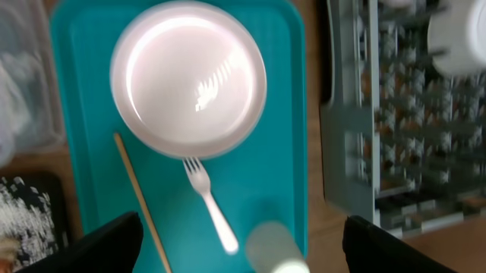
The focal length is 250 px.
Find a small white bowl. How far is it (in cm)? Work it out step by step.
Location: (187, 75)
Edges: (111, 79), (266, 79)
Span in the image = 266 − 111 = 155 px
Real span ≈ 18.7 cm
Depth = focal length × real span / span in the image = 250 × 18.7 / 155 = 30.2 cm
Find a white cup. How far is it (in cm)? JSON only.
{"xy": [274, 255], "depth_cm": 31.5}
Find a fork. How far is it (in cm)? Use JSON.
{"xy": [196, 171], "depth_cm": 33.2}
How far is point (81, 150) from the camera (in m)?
0.299
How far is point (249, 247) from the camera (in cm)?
36.0
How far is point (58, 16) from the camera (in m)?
0.268
